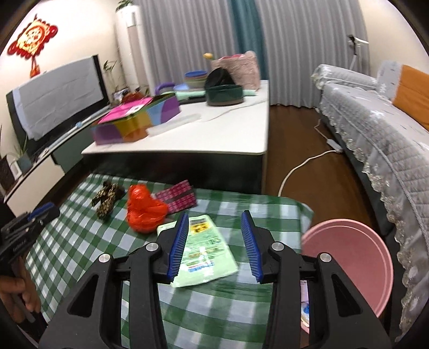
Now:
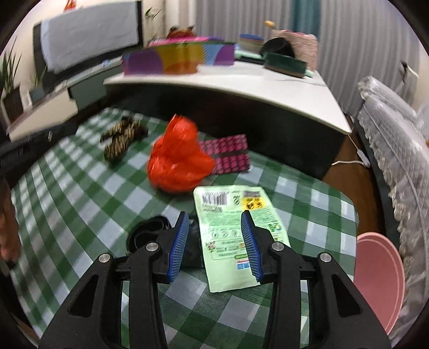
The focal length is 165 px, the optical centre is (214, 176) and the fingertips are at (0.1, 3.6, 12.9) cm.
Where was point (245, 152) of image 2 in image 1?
[190, 192]
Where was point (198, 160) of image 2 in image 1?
[154, 208]
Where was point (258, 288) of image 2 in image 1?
[214, 283]
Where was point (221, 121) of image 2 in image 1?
[176, 168]
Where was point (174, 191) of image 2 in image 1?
[146, 231]
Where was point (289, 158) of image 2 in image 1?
[231, 185]
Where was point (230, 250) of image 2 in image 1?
[183, 260]
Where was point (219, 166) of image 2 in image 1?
[175, 206]
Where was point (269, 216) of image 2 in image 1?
[211, 234]
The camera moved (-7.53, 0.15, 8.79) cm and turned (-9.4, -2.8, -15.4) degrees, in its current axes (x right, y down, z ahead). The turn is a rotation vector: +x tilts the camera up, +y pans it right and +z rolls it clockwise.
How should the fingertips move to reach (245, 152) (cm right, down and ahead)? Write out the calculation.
Match in image 1: (190, 192)
Lens distortion: small
Corrected for the turn = (190, 192) rotated by (9.4, 2.8, 15.4) degrees = (198, 159)
Disparity in x = 198 − 245 = -47 px
Pixels from centre = 198 − 214 = -16 px
Depth = (focal length × move right − pixels from centre × move ahead) ÷ disparity = (165 × (-7.53) − (-16) × 8.79) ÷ (-47) = (-1242.45 − (-140.64)) ÷ (-47) = -1101.81 ÷ (-47) = 23.4 cm
Right of the camera = (x − centre x) × depth ÷ focal length = (245 − 214) × 23.4 ÷ 165 = 4.4 cm
Down from the camera = (y − centre y) × depth ÷ focal length = (152 − 176) × 23.4 ÷ 165 = -3.4 cm
From the fingertips = (right, down, depth) − fingertips = (4.4, -3.4, 23.4) − (0.1, 3.6, 12.9) = (4.3, -7.0, 10.5) cm
Between the fingers? no
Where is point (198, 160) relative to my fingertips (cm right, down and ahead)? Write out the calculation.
Match in image 1: (154, 208)
Lens distortion: too large to triangulate
Depth by eye ≈ 18.1 cm
Right of the camera = (x − centre x) × depth ÷ focal length = (198 − 214) × 18.1 ÷ 165 = -1.8 cm
Down from the camera = (y − centre y) × depth ÷ focal length = (160 − 176) × 18.1 ÷ 165 = -1.8 cm
From the fingertips = (right, down, depth) − fingertips = (-1.8, -1.8, 18.1) − (0.1, 3.6, 12.9) = (-1.9, -5.4, 5.2) cm
Between the fingers? no
